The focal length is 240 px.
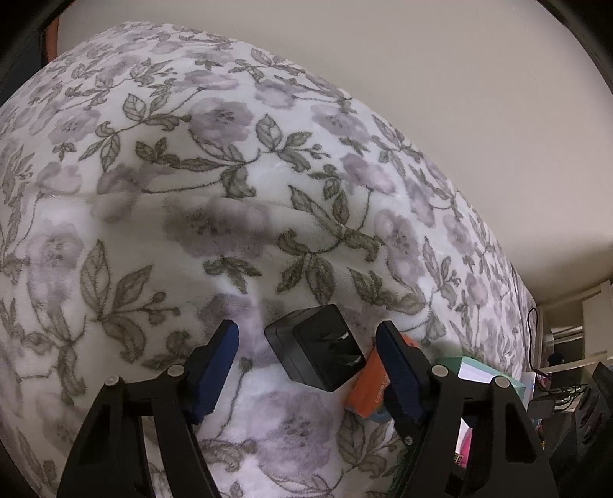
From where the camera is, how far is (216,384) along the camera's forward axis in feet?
0.27

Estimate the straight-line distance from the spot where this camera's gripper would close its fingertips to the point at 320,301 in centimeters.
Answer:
3.4

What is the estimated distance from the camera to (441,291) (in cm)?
21.8

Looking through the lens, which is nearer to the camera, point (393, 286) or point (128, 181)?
point (128, 181)

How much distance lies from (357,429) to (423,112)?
0.40m

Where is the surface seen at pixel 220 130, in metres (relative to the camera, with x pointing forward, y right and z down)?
(0.173, -0.074, -0.117)

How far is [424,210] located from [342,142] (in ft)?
0.40

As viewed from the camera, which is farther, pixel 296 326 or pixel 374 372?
pixel 374 372

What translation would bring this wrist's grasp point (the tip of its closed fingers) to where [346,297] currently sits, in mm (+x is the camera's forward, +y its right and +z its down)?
(39, 30, -10)

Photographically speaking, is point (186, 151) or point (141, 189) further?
point (186, 151)

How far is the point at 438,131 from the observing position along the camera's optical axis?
0.28 m

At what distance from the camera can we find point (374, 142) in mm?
250

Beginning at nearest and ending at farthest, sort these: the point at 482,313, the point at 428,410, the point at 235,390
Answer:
the point at 428,410, the point at 235,390, the point at 482,313

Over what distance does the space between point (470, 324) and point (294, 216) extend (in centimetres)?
24.3

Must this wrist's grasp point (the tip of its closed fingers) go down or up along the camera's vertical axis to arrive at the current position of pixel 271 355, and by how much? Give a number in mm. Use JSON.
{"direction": "down", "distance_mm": 23}

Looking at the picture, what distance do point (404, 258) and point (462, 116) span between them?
26.1cm

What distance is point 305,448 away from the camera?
125 mm

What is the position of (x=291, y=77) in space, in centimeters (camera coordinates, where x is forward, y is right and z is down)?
(23.9, -1.9, -24.4)

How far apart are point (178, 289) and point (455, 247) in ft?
0.98

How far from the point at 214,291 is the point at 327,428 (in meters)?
0.12

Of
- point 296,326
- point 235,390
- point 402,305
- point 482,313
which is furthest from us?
point 482,313

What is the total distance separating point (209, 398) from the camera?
7.2cm

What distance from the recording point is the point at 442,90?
0.744 feet

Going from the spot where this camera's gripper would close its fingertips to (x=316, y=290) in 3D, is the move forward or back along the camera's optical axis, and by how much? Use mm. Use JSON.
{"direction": "forward", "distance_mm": 32}

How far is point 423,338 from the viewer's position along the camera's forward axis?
188 millimetres

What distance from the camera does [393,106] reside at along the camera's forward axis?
0.909 ft

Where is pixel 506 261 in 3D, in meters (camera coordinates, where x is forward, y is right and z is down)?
(0.338, 0.396, -0.004)
